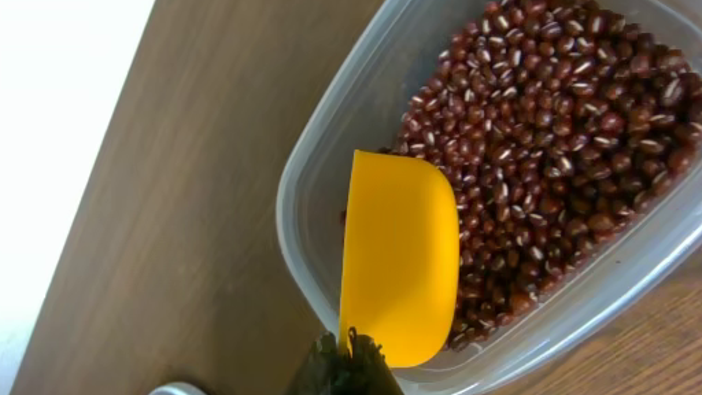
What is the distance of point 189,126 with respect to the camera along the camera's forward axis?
37.2 centimetres

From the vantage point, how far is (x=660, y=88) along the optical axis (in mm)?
134

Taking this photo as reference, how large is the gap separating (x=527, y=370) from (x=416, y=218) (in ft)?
0.208

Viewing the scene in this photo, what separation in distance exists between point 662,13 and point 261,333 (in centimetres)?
29.0

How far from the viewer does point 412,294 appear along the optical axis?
11.3 centimetres

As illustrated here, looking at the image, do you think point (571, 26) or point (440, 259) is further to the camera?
point (571, 26)

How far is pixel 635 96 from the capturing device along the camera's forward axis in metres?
0.138

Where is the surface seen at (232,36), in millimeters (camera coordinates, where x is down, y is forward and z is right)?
(-122, 334, -90)

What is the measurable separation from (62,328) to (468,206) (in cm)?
59.5

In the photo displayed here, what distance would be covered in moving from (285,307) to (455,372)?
17.2cm

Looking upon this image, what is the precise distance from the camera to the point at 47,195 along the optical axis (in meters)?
0.489

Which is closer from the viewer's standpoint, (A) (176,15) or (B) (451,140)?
(B) (451,140)

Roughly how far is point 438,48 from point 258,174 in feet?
0.588

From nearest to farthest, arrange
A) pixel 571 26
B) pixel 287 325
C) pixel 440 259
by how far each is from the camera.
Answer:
pixel 440 259 < pixel 571 26 < pixel 287 325

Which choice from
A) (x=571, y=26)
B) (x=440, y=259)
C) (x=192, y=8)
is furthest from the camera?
(x=192, y=8)

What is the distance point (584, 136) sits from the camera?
149 millimetres

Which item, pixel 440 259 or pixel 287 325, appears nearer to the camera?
pixel 440 259

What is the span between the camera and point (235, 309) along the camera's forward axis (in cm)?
33.8

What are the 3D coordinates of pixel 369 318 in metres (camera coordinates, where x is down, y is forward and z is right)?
(0.030, 0.110, 0.005)

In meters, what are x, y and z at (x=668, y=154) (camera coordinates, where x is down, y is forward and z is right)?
(-0.013, 0.132, 0.094)

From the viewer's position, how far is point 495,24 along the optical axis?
0.164 m

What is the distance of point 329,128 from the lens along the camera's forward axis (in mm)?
180

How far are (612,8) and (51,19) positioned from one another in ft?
1.348
